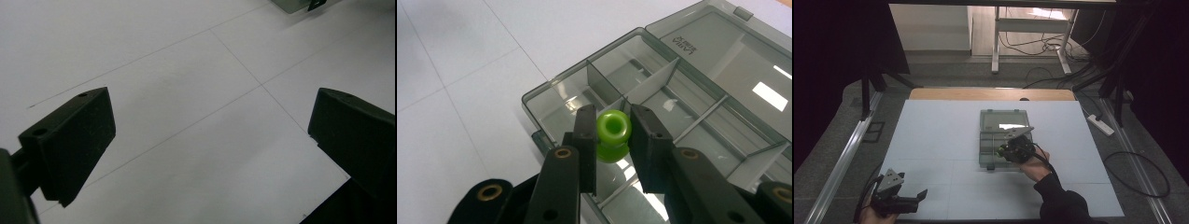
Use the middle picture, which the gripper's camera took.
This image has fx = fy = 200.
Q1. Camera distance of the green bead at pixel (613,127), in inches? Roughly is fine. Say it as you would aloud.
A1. four inches

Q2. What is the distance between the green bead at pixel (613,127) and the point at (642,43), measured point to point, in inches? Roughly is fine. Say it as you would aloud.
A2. six inches

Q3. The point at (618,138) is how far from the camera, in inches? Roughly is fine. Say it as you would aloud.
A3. three inches

